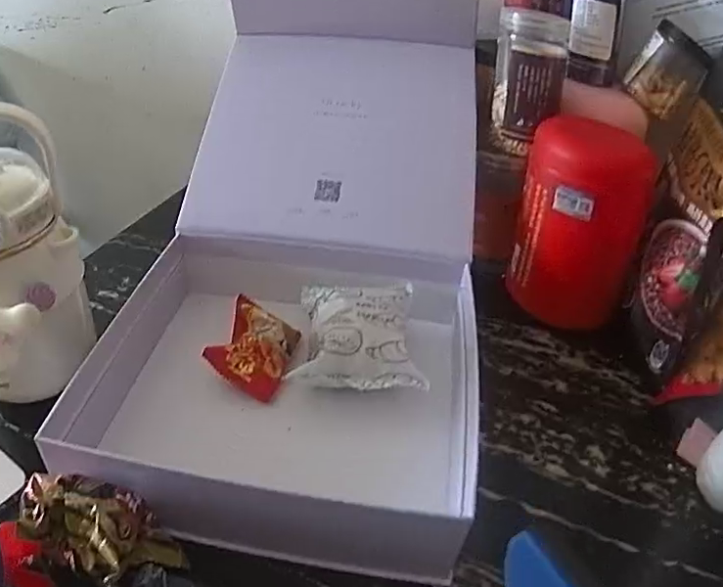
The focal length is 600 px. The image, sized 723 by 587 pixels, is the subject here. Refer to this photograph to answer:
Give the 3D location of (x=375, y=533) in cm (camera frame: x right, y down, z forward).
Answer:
(0.9, 11.3, 26.9)

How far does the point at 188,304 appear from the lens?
46.5cm

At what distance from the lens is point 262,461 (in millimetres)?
343

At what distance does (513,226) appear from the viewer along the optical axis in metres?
0.510

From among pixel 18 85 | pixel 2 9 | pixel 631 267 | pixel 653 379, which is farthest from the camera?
pixel 18 85

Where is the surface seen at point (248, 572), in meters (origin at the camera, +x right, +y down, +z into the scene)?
(-0.055, 0.144, 0.283)

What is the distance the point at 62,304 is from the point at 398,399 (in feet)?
0.738

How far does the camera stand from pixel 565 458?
0.367 m

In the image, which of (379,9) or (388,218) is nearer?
(388,218)

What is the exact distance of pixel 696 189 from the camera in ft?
1.281

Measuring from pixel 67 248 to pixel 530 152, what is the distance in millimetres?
342

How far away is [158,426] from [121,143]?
61.9 centimetres

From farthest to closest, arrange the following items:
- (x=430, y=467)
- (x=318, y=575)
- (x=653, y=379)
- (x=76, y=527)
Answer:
(x=653, y=379) > (x=430, y=467) > (x=318, y=575) > (x=76, y=527)

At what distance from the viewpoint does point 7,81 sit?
847mm

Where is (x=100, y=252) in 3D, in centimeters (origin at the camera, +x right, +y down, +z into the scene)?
(-24.5, -4.2, 53.0)

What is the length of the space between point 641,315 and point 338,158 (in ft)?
0.876

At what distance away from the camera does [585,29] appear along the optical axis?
469 millimetres

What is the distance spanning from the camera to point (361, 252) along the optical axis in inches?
17.35

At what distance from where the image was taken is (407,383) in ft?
1.213

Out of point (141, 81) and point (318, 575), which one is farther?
point (141, 81)

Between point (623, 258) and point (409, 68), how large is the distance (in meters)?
0.243

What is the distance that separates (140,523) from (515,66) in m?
0.419

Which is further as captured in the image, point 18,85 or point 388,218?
point 18,85
